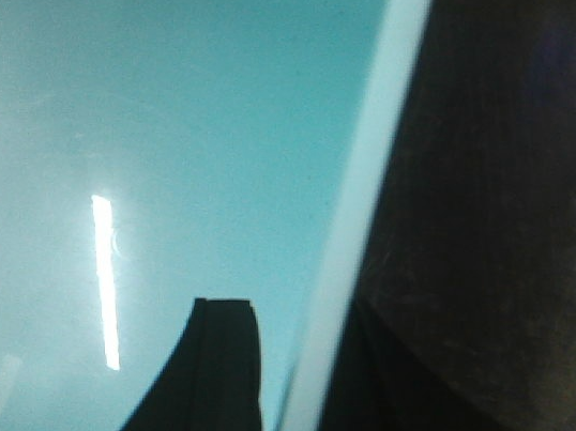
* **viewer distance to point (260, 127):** 20.7 centimeters.
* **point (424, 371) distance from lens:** 8.6 centimeters.
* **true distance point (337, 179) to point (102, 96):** 10.0 centimeters.
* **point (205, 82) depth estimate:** 19.4 centimeters.
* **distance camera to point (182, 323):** 20.9 centimeters.
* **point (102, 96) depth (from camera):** 19.3 centimeters.
